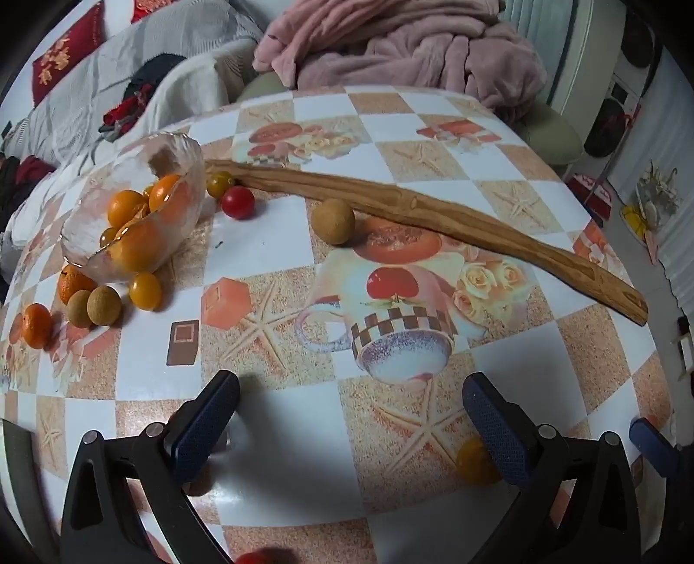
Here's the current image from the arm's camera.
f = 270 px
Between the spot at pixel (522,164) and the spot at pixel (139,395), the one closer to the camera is the spot at pixel (139,395).
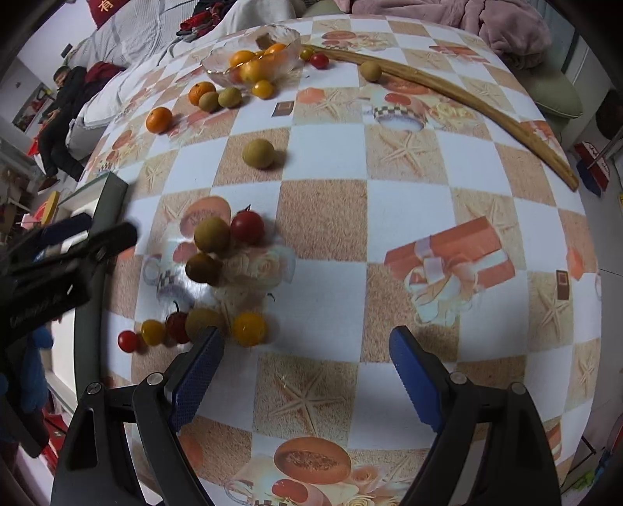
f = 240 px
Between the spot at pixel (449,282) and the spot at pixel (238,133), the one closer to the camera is the spot at pixel (449,282).
